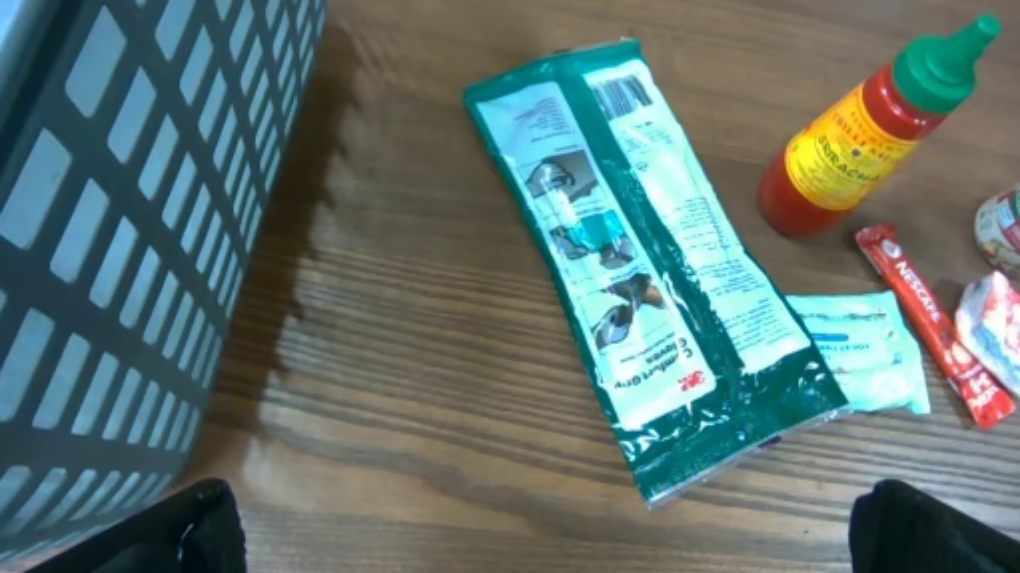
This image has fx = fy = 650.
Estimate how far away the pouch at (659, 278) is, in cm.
43.3
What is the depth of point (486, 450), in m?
0.371
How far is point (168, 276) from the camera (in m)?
0.249
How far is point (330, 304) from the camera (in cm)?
38.4
